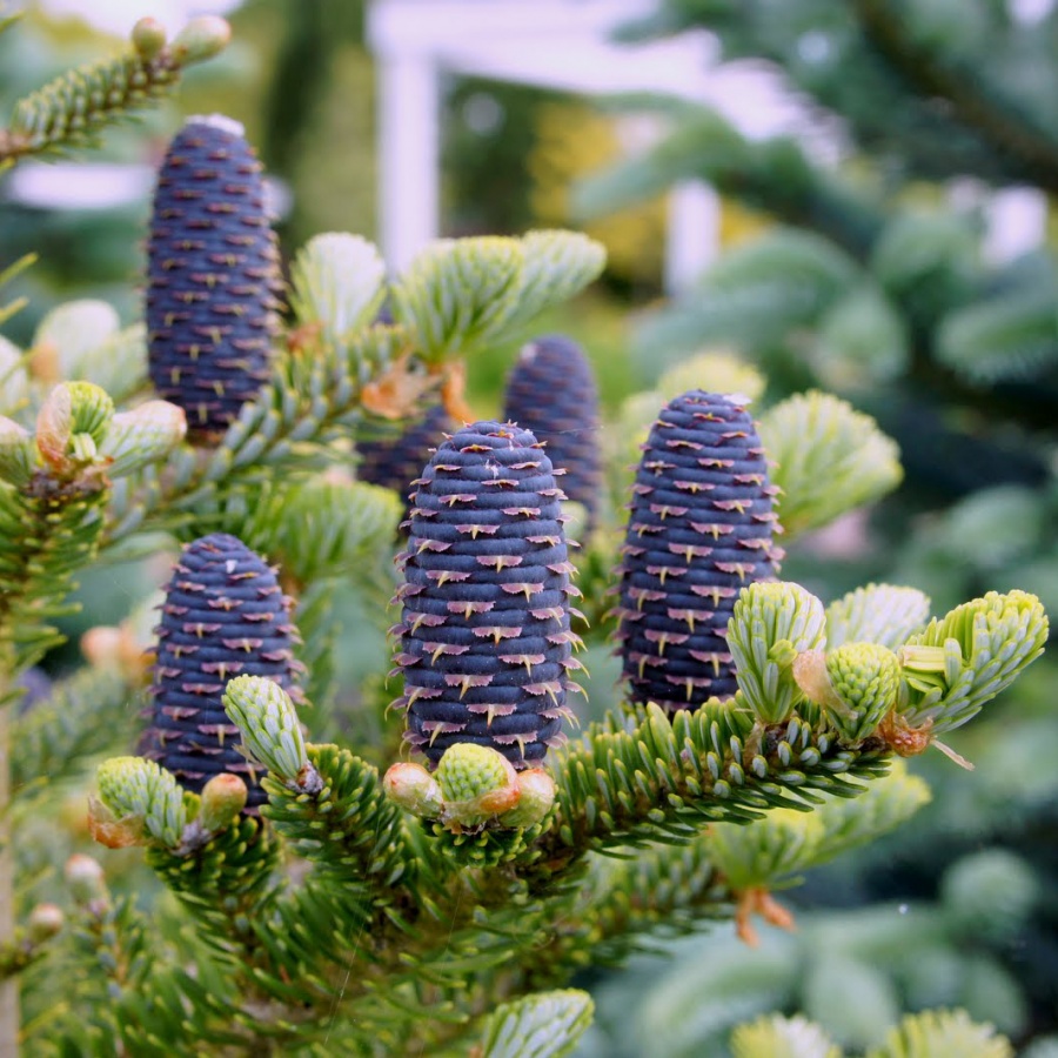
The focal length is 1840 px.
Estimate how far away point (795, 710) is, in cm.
29.5
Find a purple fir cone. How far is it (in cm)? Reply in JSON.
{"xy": [486, 598], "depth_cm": 29.9}
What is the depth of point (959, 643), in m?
0.284
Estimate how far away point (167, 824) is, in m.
0.317
